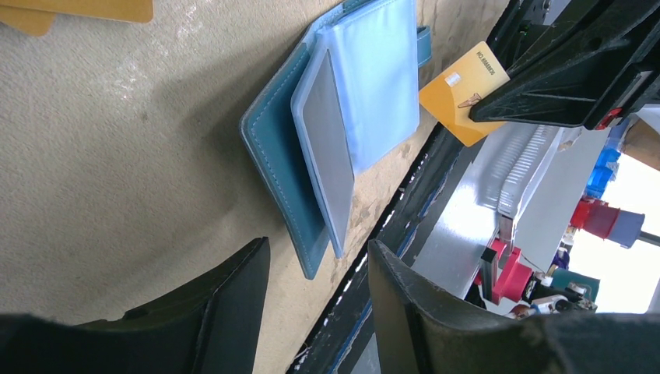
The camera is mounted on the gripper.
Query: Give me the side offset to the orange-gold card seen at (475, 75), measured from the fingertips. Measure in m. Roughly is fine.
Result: About 0.10 metres to the right, I think.
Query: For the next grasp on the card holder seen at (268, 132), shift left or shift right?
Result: Left, as far as I can tell.
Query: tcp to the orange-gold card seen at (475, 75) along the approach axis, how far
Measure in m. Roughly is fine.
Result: 0.13 metres ahead.
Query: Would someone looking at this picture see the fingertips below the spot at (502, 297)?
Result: No.
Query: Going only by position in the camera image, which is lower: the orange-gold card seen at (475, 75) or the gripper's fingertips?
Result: In the camera image, the gripper's fingertips appear lower than the orange-gold card seen at (475, 75).
